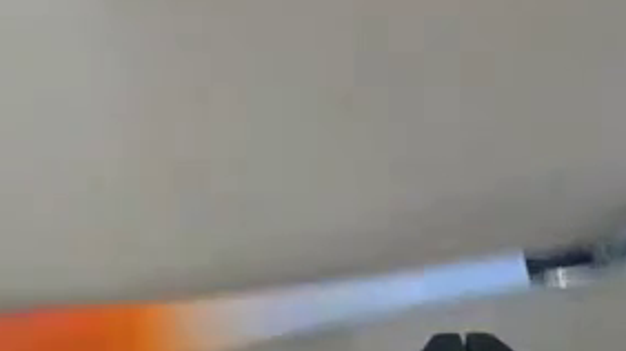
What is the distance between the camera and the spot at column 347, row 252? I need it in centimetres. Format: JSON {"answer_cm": 12.8}
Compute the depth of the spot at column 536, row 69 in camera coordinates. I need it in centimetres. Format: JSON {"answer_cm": 11.6}
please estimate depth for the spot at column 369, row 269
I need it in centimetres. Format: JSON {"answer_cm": 12.7}
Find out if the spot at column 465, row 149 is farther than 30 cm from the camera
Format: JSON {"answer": false}
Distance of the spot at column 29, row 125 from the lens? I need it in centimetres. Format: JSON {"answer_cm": 13.7}
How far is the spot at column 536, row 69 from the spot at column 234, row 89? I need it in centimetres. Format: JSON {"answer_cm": 5.1}
